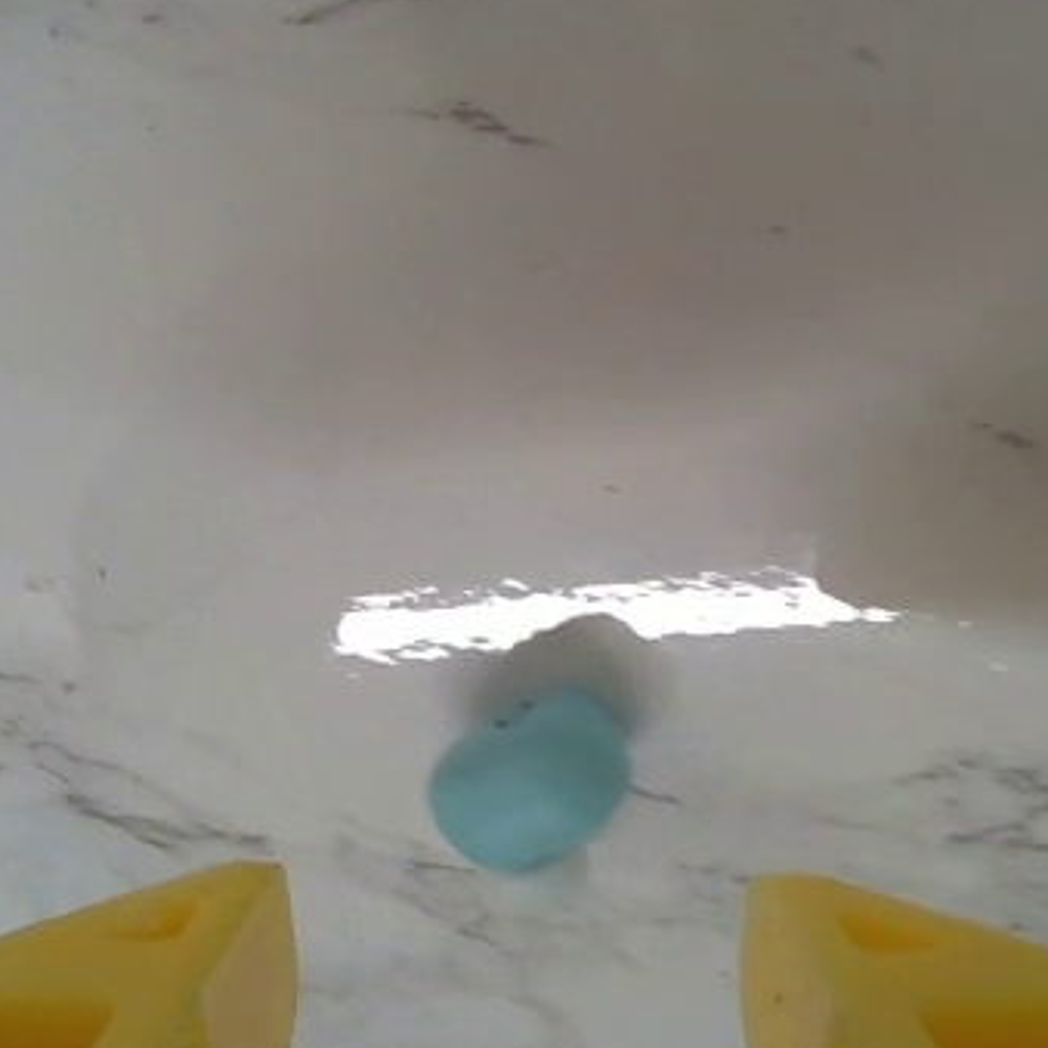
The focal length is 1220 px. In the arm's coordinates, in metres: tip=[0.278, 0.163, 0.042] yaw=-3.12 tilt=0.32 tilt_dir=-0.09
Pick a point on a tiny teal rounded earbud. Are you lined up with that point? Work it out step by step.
Tiny teal rounded earbud: at (530, 786)
Going straight down, the gripper lands at: (630, 673)
Error right in the picture ≈ -0.007 m
Error up in the picture ≈ -0.008 m
Picture right, in the arm's axes = (cos(yaw), sin(yaw)) = (cos(-3.12), sin(-3.12)) = (-1.000, -0.022)
Picture up, in the arm's axes = (-sin(yaw), cos(yaw)) = (0.022, -1.000)
Move = error right · picture right + error up · picture up = -0.007 · (-1.000, -0.022) + (-0.008) · (0.022, -1.000) = (0.007, 0.008) m
Target = tip + move = (0.278, 0.163) + (0.007, 0.008) = (0.285, 0.171) m
Length of the move = √(0.007² + 0.008²) = 0.011 m
Lined up (within 0.02 m)? 0.011 < 0.02, so yes
